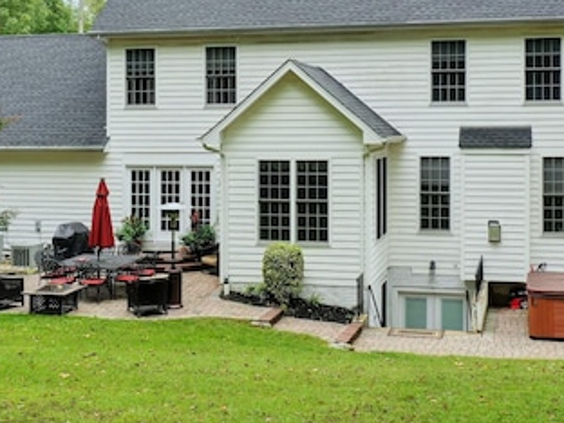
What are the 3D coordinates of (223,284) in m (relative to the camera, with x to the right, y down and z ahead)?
(-1.31, 1.61, 16.17)

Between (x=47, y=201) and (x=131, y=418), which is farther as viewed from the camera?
(x=47, y=201)

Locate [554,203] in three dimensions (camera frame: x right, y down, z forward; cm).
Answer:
(670, -21, 1739)

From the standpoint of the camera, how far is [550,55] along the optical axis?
1701 cm

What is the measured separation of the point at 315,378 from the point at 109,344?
3927 millimetres

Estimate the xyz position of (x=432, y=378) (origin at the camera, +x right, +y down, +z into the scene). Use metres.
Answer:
(2.13, 2.33, 10.22)

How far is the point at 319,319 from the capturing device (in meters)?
15.1

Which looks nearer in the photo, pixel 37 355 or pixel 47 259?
pixel 37 355

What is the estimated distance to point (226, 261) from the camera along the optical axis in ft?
53.3

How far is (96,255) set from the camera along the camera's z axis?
1726cm

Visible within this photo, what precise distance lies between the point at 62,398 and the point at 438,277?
11.1 metres

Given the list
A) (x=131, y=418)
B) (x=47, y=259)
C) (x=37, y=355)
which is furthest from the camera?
(x=47, y=259)

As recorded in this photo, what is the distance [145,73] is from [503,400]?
1377 centimetres

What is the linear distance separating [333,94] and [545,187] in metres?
6.12

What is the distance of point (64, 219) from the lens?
2025 cm

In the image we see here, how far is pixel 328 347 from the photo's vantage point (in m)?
12.9

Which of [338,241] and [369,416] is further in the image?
[338,241]

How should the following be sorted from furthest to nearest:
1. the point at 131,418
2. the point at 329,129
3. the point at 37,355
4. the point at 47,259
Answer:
the point at 47,259 → the point at 329,129 → the point at 37,355 → the point at 131,418

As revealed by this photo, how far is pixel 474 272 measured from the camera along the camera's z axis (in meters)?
17.5

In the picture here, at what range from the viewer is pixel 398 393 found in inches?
369

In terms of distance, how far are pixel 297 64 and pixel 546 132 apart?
21.5ft

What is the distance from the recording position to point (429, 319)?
18076mm

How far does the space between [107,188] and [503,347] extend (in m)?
10.5
